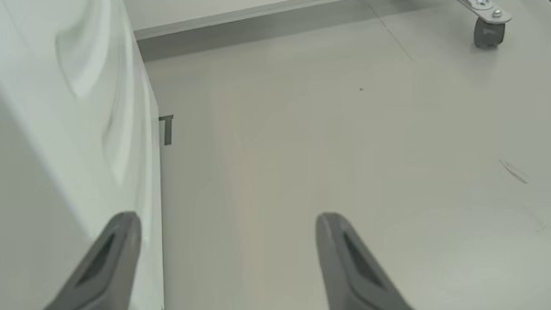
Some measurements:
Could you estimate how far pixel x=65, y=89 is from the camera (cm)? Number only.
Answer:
29.1
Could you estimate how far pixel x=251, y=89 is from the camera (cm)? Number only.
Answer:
77.2
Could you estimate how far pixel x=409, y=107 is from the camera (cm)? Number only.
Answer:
70.5
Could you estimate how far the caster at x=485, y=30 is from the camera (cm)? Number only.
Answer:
78.7
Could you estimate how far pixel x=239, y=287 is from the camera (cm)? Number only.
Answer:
48.3
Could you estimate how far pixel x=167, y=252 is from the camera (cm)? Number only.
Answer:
52.3
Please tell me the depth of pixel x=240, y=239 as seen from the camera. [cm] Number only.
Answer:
53.3
